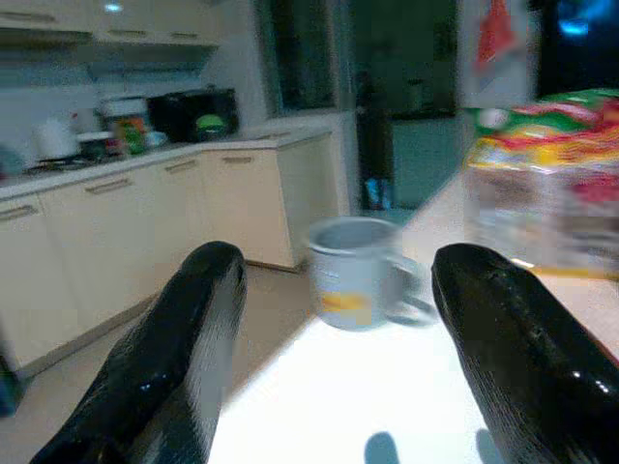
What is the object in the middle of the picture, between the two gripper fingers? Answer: It is a mug with a handle on its right side.
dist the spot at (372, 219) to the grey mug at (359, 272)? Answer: 6.5 cm.
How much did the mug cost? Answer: The photo can't tell me what the mug cost.
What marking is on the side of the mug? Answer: A yellow-orange patch
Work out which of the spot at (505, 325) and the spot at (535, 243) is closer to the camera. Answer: The spot at (505, 325).
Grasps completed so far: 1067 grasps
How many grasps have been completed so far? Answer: 1067 grasps
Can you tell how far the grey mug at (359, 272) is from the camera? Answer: 31.7 cm.
